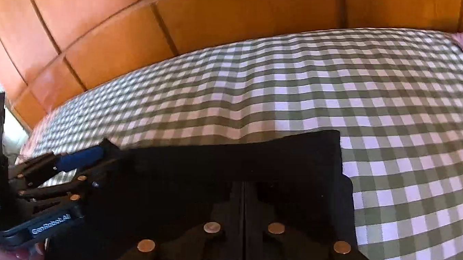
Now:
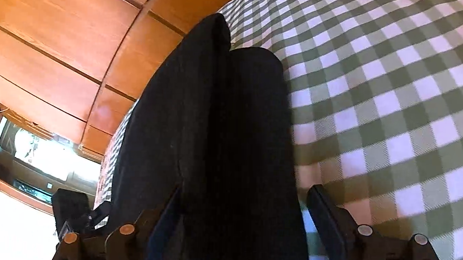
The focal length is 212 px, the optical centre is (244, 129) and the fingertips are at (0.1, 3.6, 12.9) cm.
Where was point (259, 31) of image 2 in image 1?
[298, 113]
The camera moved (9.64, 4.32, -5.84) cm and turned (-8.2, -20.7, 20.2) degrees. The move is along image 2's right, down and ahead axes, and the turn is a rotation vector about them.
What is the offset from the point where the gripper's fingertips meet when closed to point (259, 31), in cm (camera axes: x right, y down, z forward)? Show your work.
In image 1: (298, 113)
Lens distortion: small
Without the rotation = (298, 113) rotated by (8.2, 20.7, -20.2) degrees = (376, 40)
Disparity in x = 376 - 259 = 117 px
Pixels from centre = 376 - 244 = 132 px
Depth = (focal length * move right - pixels from centre * move ahead) / disparity = (212 * 9.64 - 132 * (-5.84)) / 117 = (2043.68 - (-770.88)) / 117 = 2814.56 / 117 = 24.1 cm
Right of the camera ~ 1.8 cm
Down from the camera ~ -11.9 cm
From the fingertips = (right, down, depth) - fingertips = (1.8, -11.9, 24.1) - (0.1, 3.6, 12.9) = (1.7, -15.5, 11.2) cm
Between the fingers? no
